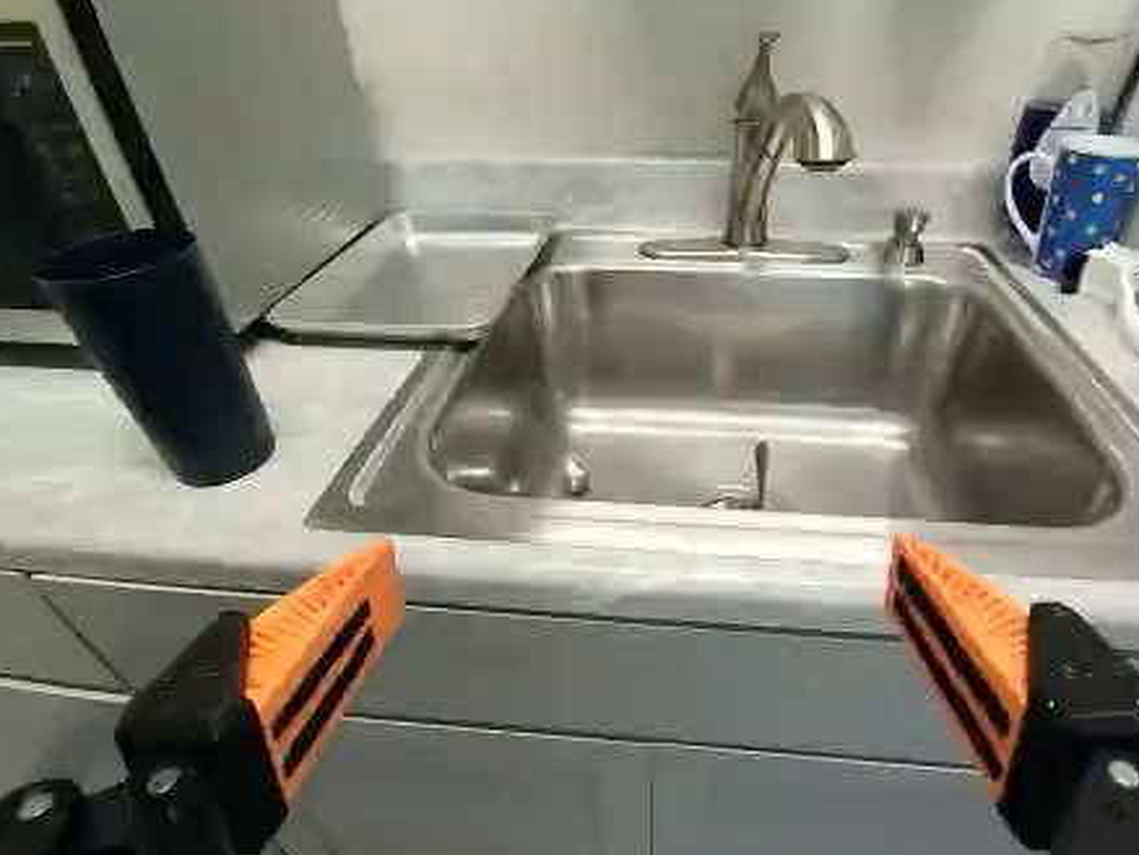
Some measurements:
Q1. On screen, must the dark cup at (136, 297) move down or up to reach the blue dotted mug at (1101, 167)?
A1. up

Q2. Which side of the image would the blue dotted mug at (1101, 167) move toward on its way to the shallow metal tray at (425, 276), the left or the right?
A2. left

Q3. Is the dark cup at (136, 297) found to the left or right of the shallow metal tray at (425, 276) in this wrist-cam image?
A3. left

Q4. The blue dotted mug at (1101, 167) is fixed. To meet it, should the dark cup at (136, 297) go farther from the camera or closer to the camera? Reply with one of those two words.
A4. farther

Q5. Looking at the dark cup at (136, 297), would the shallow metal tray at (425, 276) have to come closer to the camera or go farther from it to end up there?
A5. closer

